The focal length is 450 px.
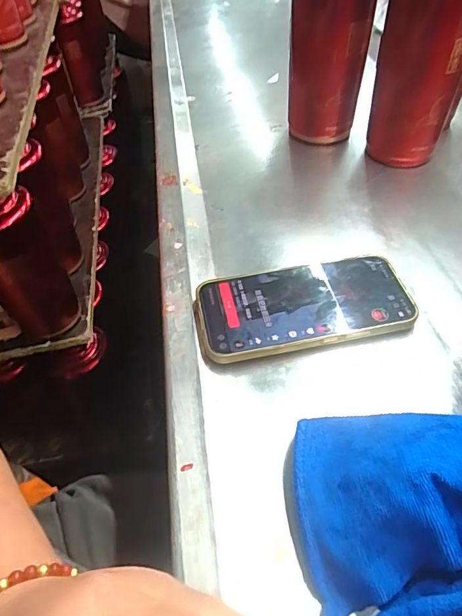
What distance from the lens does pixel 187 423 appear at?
0.939 ft

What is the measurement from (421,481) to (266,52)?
1244 mm

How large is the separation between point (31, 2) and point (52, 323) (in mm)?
515

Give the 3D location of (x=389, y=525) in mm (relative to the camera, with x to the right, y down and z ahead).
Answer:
(74, 100, 206)

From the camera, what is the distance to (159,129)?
54.3 centimetres

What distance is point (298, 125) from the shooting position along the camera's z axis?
533 millimetres

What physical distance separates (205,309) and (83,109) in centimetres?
75.7

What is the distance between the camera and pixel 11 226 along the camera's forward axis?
44.3cm

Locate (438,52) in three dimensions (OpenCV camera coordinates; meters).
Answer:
(0.188, -0.231, 0.399)

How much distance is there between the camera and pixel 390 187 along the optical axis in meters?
0.455

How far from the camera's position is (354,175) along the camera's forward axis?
1.565 ft

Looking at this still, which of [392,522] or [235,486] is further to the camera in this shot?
[235,486]

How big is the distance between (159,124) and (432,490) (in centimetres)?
48.8

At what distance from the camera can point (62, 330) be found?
562 mm

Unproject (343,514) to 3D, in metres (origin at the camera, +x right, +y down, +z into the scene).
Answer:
(0.057, 0.104, 0.225)

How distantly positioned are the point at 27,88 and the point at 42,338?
28.1 cm

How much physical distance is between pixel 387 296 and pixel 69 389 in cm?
51.6

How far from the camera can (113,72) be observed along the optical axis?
1.043 m

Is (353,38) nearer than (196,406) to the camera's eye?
No

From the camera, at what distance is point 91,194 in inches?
29.20

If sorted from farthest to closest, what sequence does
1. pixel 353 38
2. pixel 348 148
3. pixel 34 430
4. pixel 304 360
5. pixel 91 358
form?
pixel 34 430 > pixel 91 358 > pixel 348 148 > pixel 353 38 > pixel 304 360

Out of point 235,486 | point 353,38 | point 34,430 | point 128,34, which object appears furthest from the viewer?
point 128,34
